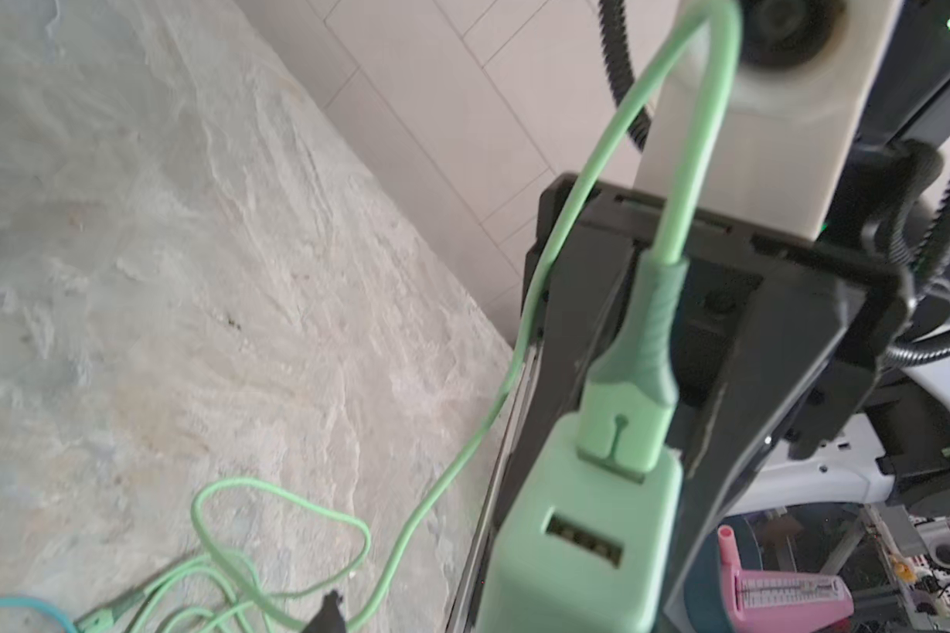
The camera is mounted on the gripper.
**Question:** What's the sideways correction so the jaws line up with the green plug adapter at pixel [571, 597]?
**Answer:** Lining my fingers up with the green plug adapter at pixel [571, 597] takes a sideways move of 1.3 centimetres to the right.

